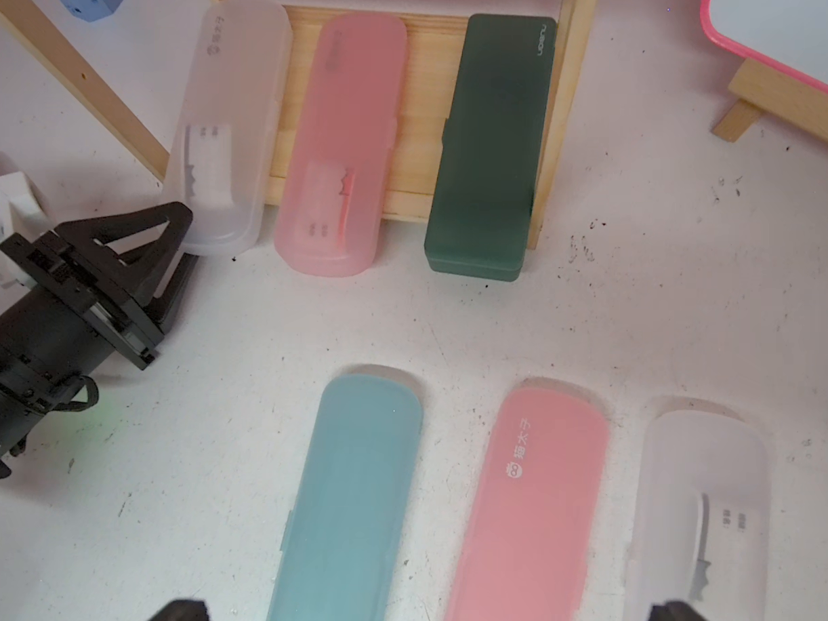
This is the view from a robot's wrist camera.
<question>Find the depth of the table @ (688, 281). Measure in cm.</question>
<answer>The table @ (688, 281) sits about 34.2 centimeters away.</answer>
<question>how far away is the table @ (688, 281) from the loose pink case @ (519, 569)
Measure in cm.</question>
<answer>My estimate is 23.2 centimeters.</answer>
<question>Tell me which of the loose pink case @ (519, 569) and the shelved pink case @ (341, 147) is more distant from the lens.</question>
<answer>That would be the shelved pink case.</answer>
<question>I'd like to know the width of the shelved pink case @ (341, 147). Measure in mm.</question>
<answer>About 78 millimeters across.</answer>
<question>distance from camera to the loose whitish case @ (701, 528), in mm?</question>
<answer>289 millimeters or so.</answer>
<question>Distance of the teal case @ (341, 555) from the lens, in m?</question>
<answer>The camera is 0.297 meters from the teal case @ (341, 555).</answer>
